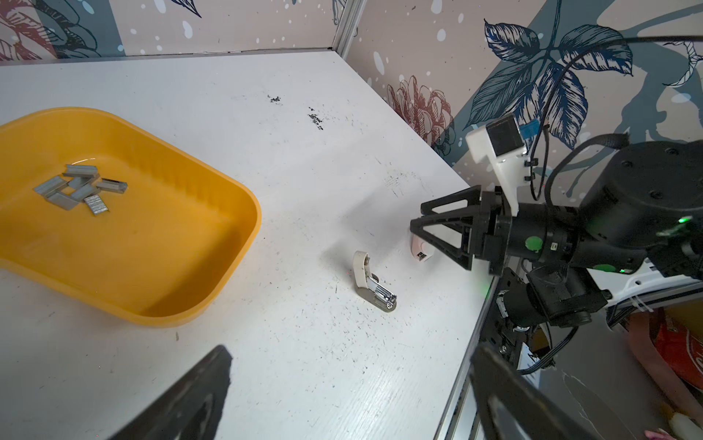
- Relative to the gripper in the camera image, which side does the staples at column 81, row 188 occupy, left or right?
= left
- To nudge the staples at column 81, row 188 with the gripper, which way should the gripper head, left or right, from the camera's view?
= left
